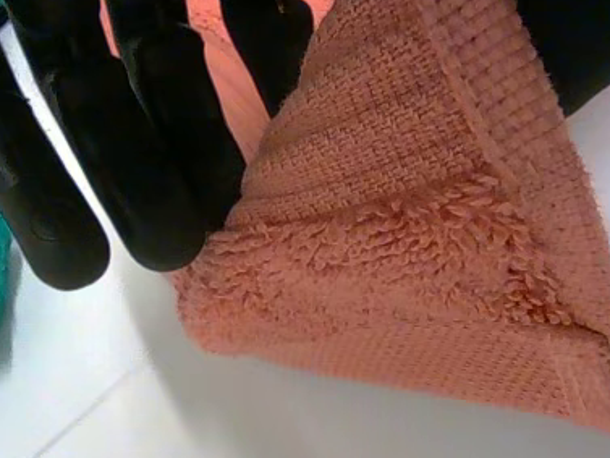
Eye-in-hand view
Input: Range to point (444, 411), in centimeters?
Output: 13 centimeters
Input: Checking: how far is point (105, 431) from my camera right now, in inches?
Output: 7 inches
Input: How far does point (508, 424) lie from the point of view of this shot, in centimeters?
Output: 12 centimeters
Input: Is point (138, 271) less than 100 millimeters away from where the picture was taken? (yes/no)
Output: no
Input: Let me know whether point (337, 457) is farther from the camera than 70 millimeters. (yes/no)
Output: yes
